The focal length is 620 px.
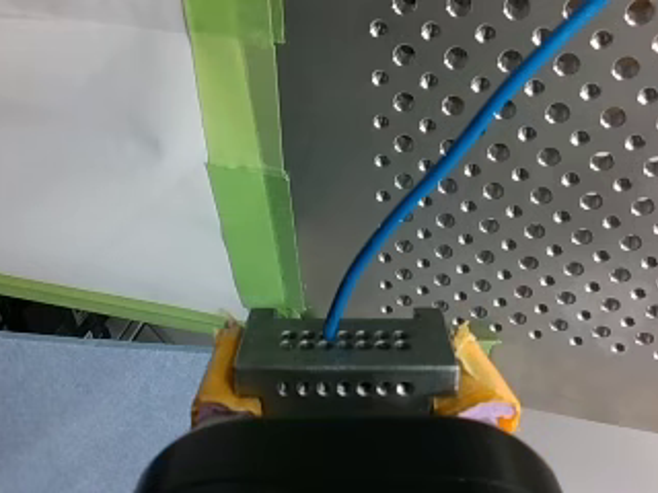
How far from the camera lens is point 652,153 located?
0.246 metres

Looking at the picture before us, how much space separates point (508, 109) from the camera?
0.835ft

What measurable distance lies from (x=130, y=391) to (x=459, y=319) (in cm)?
25.3

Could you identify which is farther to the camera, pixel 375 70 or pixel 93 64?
pixel 93 64

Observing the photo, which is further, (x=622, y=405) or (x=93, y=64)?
(x=622, y=405)

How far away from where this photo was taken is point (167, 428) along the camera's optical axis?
0.469 m

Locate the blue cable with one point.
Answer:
(441, 163)

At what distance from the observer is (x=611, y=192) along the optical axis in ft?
0.863

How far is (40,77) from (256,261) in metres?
0.147

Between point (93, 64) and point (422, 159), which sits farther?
point (93, 64)

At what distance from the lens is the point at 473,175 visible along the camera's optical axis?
27.7 cm

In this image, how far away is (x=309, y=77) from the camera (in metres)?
0.269

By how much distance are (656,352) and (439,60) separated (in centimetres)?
19.5

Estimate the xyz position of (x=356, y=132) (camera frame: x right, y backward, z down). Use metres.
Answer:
(0.013, -0.281, -0.051)

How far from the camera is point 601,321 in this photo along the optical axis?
313mm

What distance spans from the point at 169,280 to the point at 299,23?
8.17 inches

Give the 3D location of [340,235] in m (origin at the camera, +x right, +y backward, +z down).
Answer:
(0.006, -0.326, -0.006)

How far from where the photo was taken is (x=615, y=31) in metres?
0.221
